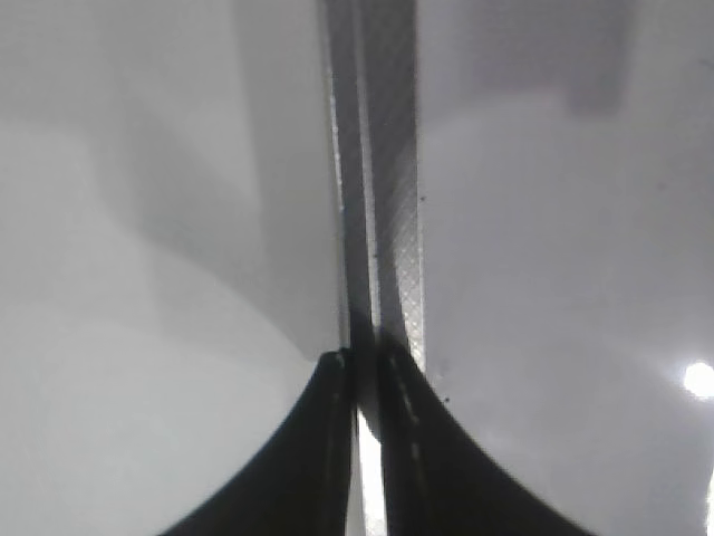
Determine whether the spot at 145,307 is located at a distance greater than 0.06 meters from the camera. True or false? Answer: True
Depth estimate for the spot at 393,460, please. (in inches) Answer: About 3.6 inches from the camera.
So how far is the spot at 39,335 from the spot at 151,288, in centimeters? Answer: It comes to 2.5 centimeters.
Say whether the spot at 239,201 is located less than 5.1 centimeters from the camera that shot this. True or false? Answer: False
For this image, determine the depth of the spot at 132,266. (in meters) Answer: 0.109 meters.
